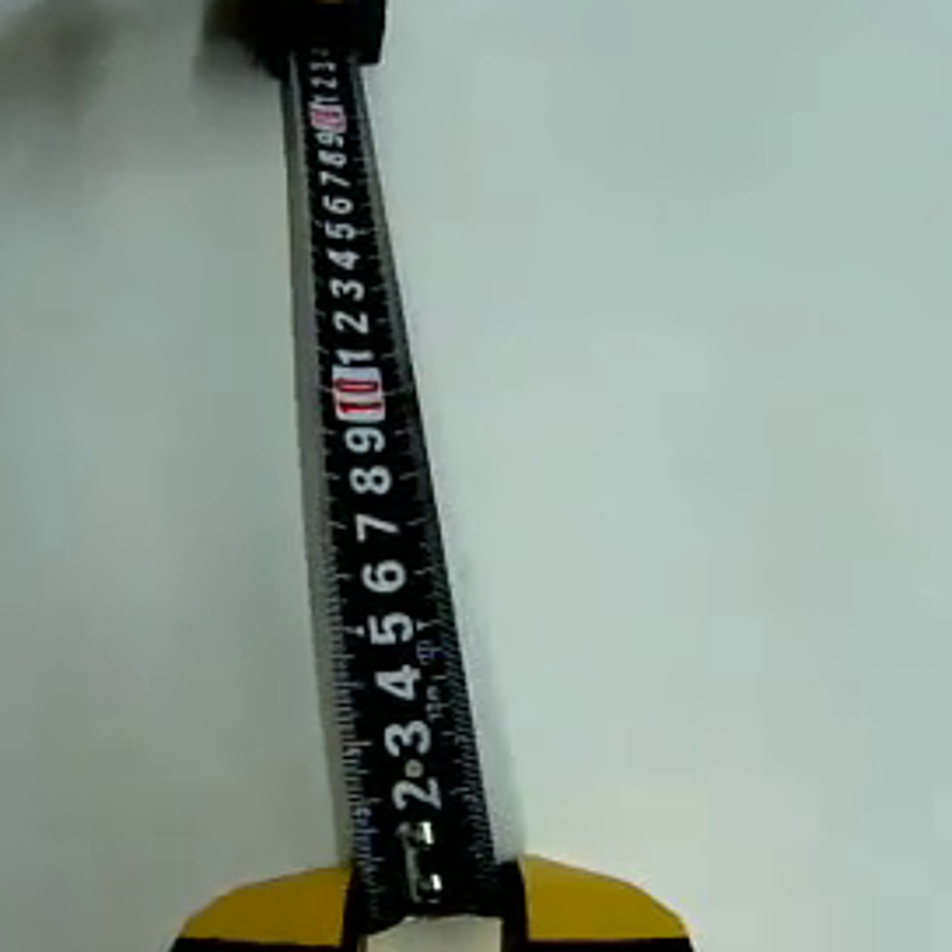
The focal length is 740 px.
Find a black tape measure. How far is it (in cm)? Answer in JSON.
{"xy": [421, 852], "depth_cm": 10.7}
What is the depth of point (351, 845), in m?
0.13
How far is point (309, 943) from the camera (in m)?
0.08
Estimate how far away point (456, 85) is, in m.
0.20
